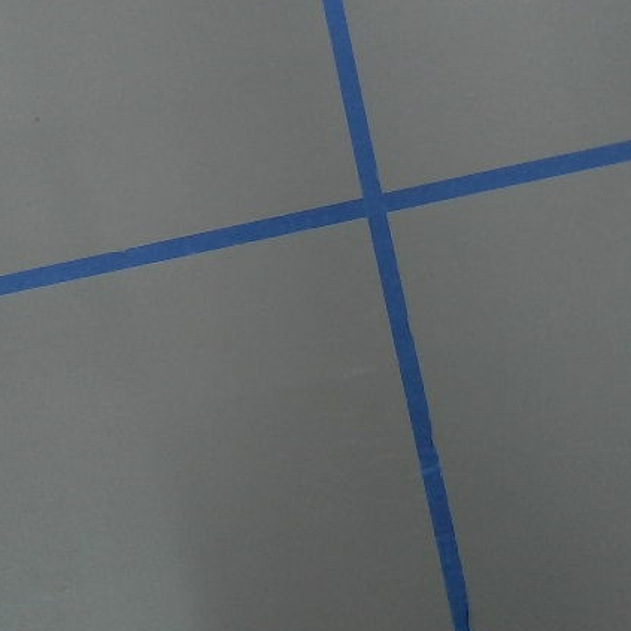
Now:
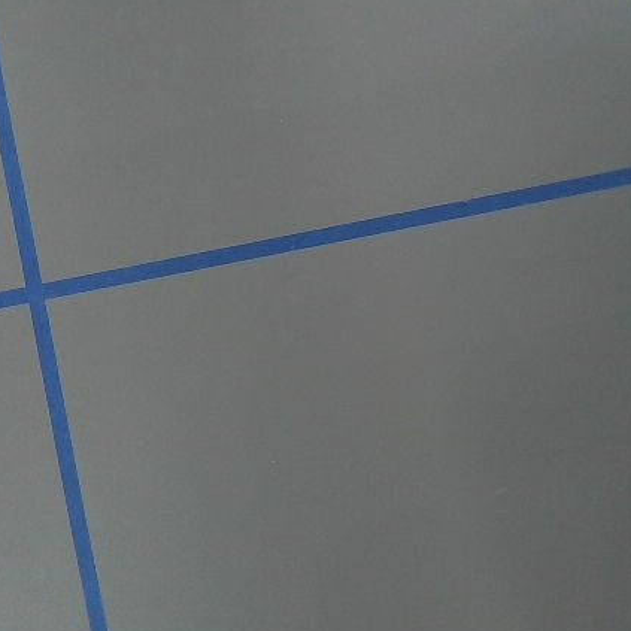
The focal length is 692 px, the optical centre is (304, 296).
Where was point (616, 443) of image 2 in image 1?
[298, 538]
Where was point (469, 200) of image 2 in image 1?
[125, 246]
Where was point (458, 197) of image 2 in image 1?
[113, 243]
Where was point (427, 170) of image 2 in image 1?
[77, 212]
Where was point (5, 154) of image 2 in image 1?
out of view
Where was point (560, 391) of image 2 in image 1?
[231, 474]
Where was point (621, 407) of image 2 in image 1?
[304, 495]
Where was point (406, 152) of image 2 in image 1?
[54, 191]
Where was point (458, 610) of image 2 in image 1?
out of view
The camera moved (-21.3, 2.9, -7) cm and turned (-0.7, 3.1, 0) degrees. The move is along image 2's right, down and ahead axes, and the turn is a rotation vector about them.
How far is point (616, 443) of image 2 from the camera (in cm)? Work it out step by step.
Match in image 1: (298, 538)
Lens distortion: small
Corrected for the turn = (298, 538) rotated by (0.7, -3.1, 0) degrees = (261, 529)
Parallax in x = 261 - 616 = -355 px
Pixels from centre = 261 - 304 = -43 px
Depth = (focal length * move right - pixels from centre * move ahead) / parallax = (692 * (-21.3) - (-43) * (-7)) / (-355) = (-14739.6 - 301) / (-355) = -15040.6 / (-355) = 42.4 cm
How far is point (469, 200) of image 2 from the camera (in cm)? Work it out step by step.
Match in image 1: (125, 246)
Lens distortion: small
Corrected for the turn = (125, 246) rotated by (0.7, -3.1, 0) degrees = (84, 237)
Parallax in x = 84 - 469 = -385 px
Pixels from centre = 84 - 304 = -220 px
Depth = (focal length * move right - pixels from centre * move ahead) / parallax = (692 * (-21.3) - (-220) * (-7)) / (-385) = (-14739.6 - 1540) / (-385) = -16279.6 / (-385) = 42.3 cm
